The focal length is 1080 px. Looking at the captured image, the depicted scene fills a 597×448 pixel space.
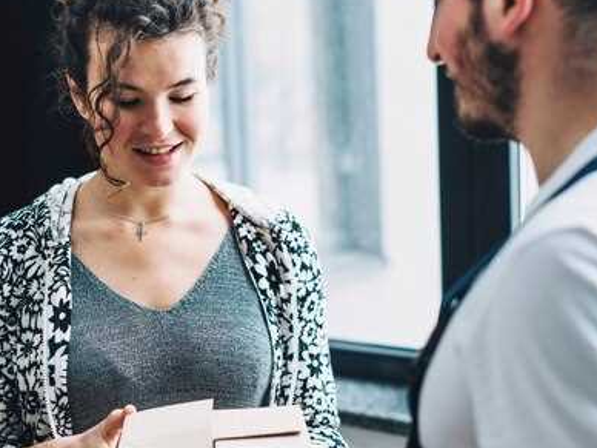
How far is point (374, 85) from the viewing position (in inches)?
111

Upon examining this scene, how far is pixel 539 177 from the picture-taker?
906 millimetres

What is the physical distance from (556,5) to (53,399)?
881mm

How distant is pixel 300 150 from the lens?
3077mm

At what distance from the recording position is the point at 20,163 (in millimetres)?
2191

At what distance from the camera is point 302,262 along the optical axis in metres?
1.55

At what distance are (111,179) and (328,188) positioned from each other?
1.53m

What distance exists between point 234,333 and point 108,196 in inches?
10.8

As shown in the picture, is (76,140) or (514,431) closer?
(514,431)

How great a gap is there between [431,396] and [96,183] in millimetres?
882

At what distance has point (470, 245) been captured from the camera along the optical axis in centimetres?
209

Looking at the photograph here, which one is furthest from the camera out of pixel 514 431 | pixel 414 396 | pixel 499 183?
pixel 499 183

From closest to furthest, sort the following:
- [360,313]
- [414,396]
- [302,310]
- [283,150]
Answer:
[414,396]
[302,310]
[360,313]
[283,150]

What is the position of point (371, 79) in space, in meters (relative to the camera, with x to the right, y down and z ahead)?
(0.19, -0.38, 2.84)

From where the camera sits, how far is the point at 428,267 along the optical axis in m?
2.60

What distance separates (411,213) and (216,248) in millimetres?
1196

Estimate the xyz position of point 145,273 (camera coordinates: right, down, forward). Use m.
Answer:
(-0.21, 0.07, 1.52)

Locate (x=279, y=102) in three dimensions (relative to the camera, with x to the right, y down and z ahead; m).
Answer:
(-0.05, -0.34, 3.08)

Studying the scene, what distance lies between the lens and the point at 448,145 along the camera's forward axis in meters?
2.08

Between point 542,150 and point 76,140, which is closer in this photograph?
point 542,150

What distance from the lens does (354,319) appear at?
258cm

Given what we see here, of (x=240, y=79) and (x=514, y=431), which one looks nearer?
(x=514, y=431)

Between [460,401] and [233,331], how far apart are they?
0.72 metres
